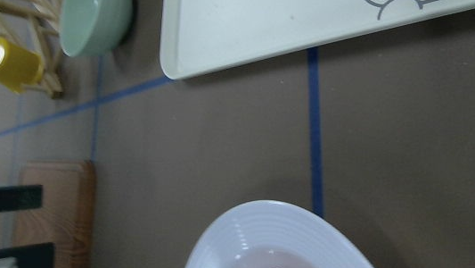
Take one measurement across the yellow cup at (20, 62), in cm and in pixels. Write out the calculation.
Physical size ≈ 7.5 cm
Opposite edges: (20, 46), (20, 91)
Size in pixels = 91 - 46 = 45 px
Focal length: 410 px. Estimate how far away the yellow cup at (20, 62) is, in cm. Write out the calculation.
Depth = focal length * physical size / size in pixels = 410 * 7.5 / 45 = 68.3 cm
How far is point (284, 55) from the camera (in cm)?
33.6
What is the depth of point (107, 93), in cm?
56.5
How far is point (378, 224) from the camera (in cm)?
25.5
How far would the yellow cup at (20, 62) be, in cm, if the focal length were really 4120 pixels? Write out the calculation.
Depth = focal length * physical size / size in pixels = 4120 * 7.5 / 45 = 686.7 cm
